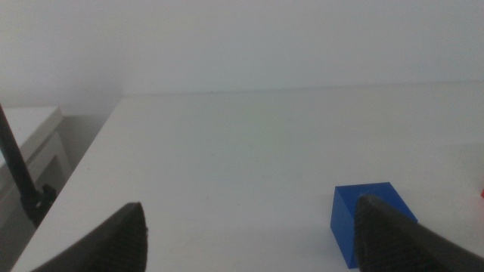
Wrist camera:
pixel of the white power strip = No white power strip in view
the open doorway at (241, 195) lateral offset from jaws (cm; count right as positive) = No open doorway visible
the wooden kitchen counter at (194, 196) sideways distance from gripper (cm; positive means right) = Not in frame
